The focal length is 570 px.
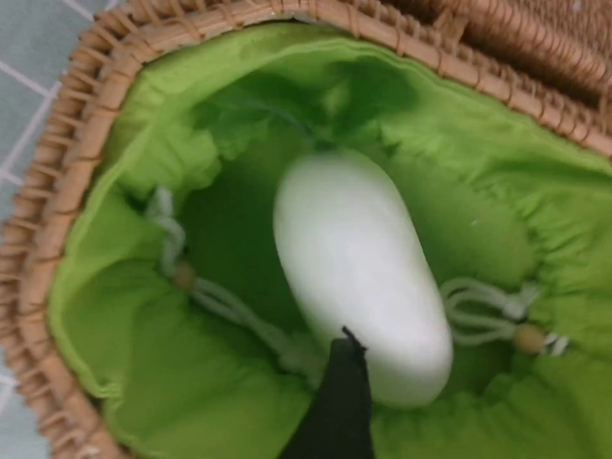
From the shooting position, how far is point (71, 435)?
166 millimetres

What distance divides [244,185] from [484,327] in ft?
0.477

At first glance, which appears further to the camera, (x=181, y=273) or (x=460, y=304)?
(x=460, y=304)

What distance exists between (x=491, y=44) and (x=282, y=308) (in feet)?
0.488

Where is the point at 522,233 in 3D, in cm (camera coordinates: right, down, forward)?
(11.0, 0.2, 29.2)

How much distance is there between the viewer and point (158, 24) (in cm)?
17.4

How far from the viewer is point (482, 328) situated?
0.301m

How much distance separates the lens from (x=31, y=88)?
26.1 cm

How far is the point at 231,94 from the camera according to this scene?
0.232m

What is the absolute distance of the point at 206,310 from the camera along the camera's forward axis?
25.9 centimetres

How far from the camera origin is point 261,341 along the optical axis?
0.264 m

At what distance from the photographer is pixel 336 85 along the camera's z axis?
0.768ft

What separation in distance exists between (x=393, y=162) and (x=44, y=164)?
0.530 ft

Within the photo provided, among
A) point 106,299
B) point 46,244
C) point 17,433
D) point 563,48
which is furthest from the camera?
point 17,433

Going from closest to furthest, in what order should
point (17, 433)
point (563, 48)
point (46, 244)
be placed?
point (46, 244)
point (563, 48)
point (17, 433)

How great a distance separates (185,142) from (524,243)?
6.95 inches

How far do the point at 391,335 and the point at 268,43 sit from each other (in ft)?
0.377

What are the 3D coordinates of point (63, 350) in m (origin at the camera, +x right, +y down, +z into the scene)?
(-0.070, 0.035, 0.168)

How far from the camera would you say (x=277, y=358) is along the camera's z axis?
0.859ft

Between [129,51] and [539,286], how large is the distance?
226 millimetres

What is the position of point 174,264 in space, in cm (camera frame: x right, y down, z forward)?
(-5.7, 1.5, 25.0)

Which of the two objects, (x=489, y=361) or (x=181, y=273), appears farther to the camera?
(x=489, y=361)

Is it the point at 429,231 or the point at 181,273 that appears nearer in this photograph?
the point at 181,273
